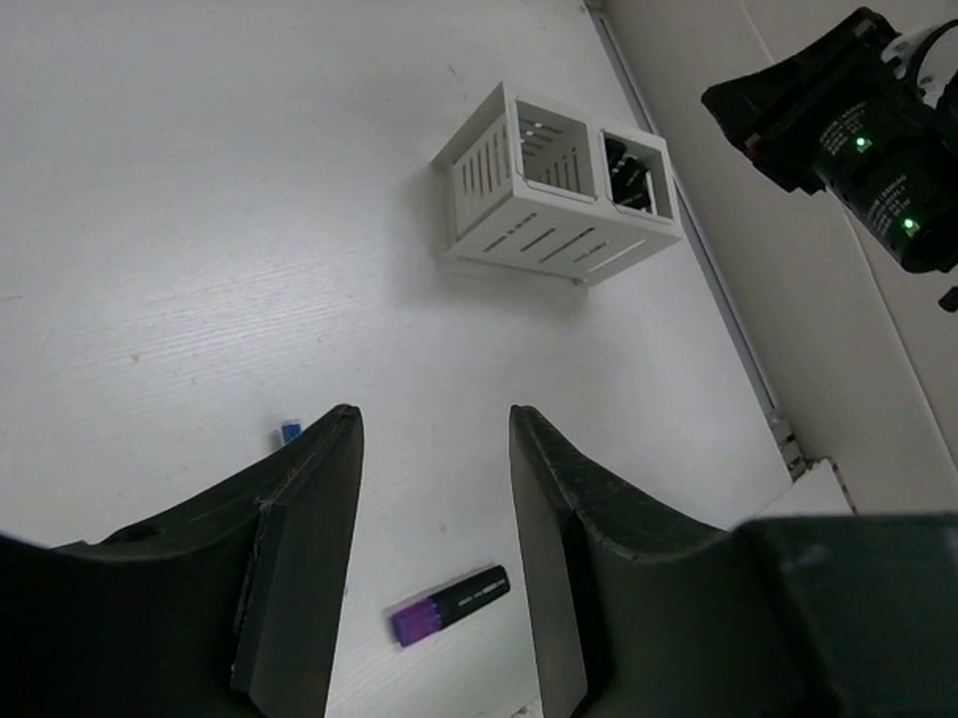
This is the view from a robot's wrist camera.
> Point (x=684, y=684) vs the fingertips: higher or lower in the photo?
lower
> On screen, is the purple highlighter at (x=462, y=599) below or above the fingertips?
below
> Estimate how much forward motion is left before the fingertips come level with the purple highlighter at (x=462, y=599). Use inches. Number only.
2.8
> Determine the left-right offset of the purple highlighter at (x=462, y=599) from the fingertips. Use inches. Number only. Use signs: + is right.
0.4
